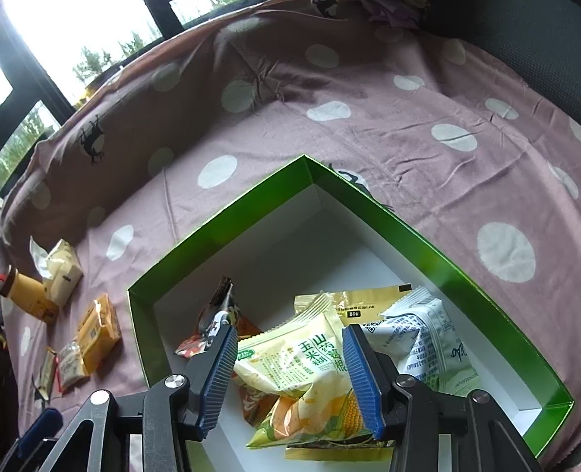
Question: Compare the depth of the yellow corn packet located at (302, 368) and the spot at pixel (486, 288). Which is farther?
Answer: The spot at pixel (486, 288).

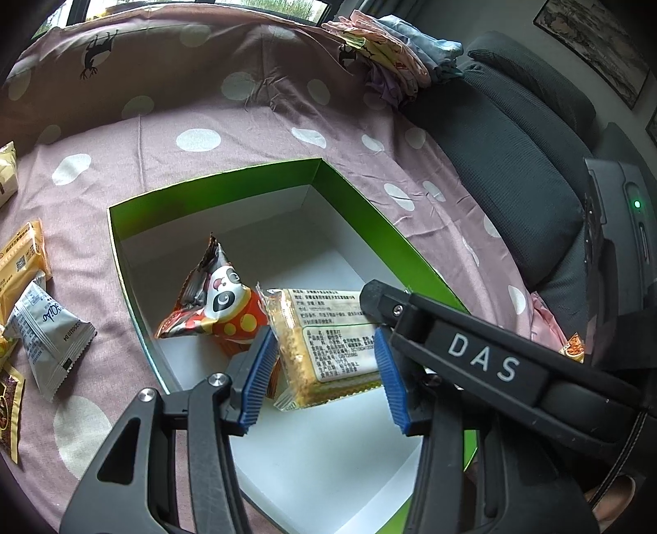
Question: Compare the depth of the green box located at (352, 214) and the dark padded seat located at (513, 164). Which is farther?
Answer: The dark padded seat.

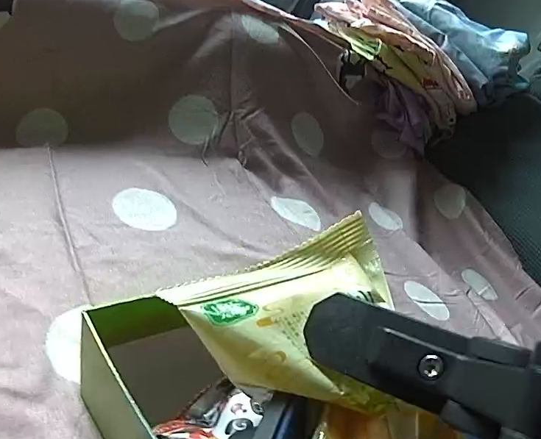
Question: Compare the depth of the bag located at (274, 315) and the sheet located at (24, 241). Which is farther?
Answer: The sheet.

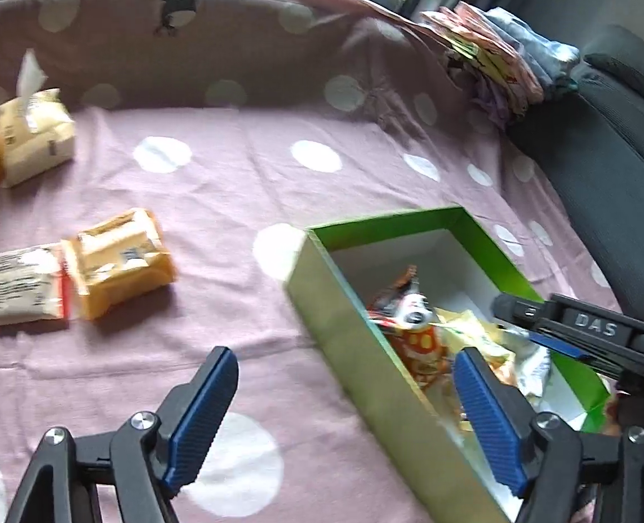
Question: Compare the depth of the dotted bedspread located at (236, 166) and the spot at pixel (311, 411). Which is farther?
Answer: The dotted bedspread located at (236, 166).

